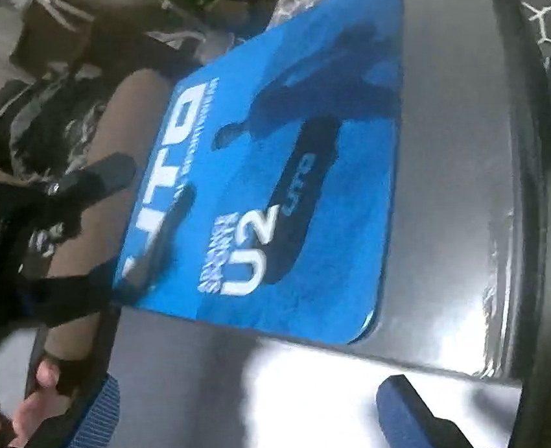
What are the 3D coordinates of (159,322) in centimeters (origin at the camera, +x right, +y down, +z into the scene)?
(-9.3, 7.8, 30.4)

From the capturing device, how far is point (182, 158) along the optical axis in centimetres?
22.4

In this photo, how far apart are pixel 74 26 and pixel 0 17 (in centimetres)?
41.9

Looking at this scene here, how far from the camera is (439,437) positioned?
7.9cm

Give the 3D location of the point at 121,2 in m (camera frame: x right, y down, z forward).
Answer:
(-0.571, -0.880, 1.298)

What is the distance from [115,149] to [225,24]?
81.2cm

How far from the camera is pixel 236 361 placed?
321mm

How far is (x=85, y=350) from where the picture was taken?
0.76 metres

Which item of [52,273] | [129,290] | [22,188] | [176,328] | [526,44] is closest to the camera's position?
[526,44]

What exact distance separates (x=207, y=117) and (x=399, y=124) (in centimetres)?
12.9

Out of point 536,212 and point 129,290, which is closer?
point 536,212

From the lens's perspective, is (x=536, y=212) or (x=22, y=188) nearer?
(x=536, y=212)

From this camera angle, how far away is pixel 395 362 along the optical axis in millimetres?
101

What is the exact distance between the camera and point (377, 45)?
0.14 m

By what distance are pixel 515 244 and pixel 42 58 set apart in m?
1.53

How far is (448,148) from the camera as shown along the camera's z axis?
112mm

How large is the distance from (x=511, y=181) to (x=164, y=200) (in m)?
0.18

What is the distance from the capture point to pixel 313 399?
0.836 feet

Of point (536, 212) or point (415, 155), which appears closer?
point (536, 212)

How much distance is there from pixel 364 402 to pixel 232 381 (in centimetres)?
13.0

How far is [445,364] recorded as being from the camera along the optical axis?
0.300 feet

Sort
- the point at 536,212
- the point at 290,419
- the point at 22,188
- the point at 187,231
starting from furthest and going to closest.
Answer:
the point at 290,419, the point at 187,231, the point at 22,188, the point at 536,212

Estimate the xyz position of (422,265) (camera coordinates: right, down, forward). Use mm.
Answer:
(41, 11, 105)
